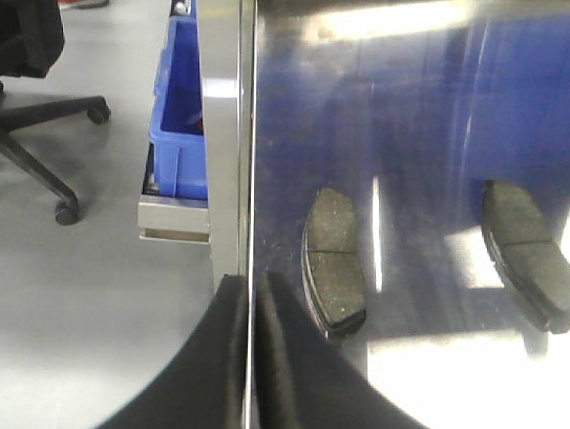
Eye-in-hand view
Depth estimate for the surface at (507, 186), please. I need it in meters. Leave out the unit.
0.377
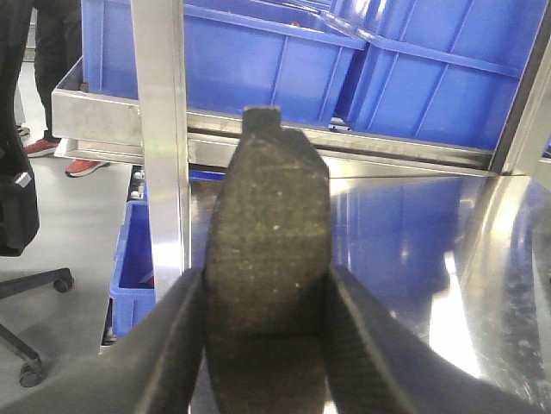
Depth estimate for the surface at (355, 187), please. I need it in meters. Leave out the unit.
0.699
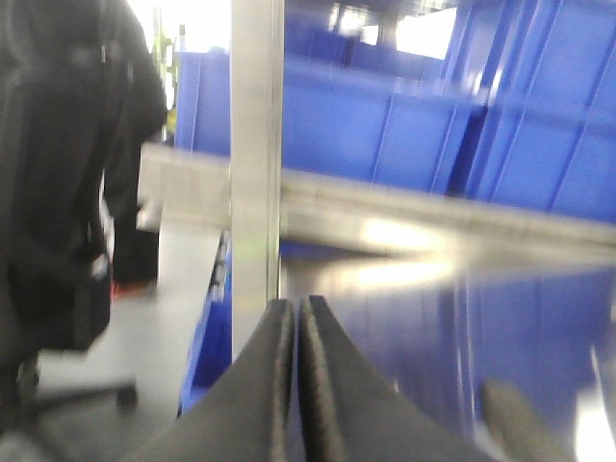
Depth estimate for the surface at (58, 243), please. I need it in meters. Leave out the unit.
1.071
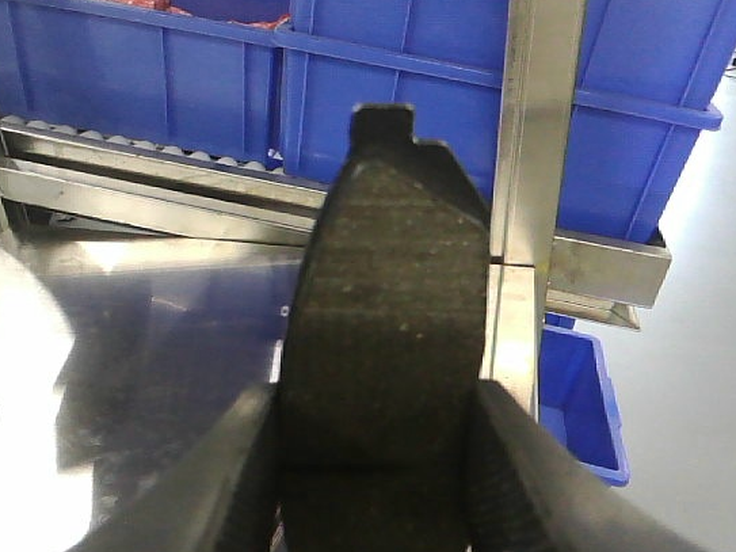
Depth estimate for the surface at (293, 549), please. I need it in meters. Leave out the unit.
0.120
